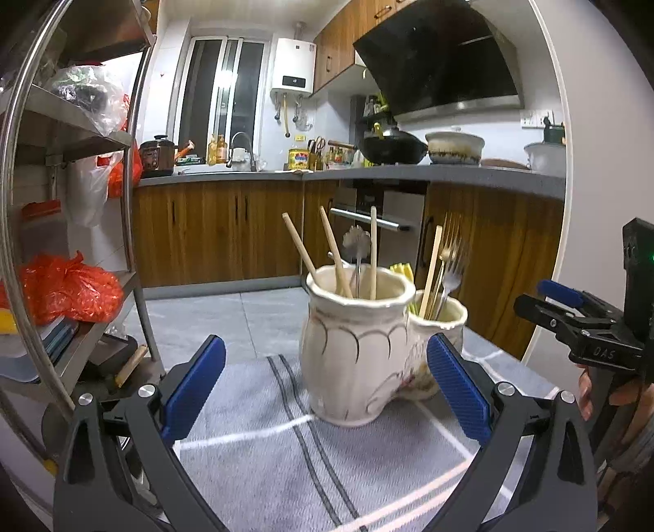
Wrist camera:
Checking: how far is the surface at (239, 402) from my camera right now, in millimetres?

About 214 millimetres

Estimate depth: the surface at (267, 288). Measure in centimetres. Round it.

About 168 centimetres

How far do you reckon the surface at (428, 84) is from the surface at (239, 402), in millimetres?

About 1461 millimetres

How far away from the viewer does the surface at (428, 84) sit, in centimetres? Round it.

About 96 centimetres

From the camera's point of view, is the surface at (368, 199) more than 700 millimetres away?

Yep

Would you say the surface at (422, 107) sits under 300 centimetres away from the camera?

Yep

